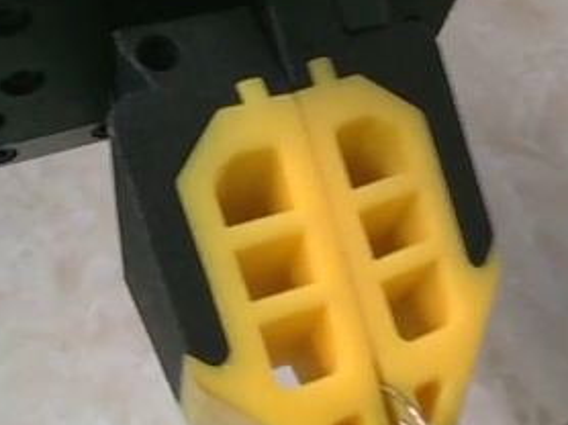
The range from the camera to point <479, 203> is 123 mm.
In terms of distance to the camera, between point <25, 15> and point <45, 411> the larger belongs to point <45, 411>.
The actual distance between point <479, 203> and point <45, 411> is close to 302 mm.
Point <133, 278> lies at roughly 130 mm from the camera.
